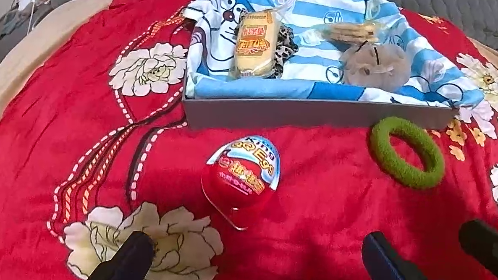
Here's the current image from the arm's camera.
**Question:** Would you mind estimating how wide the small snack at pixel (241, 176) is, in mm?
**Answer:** About 63mm.

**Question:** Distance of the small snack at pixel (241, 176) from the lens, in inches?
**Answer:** About 6.8in.

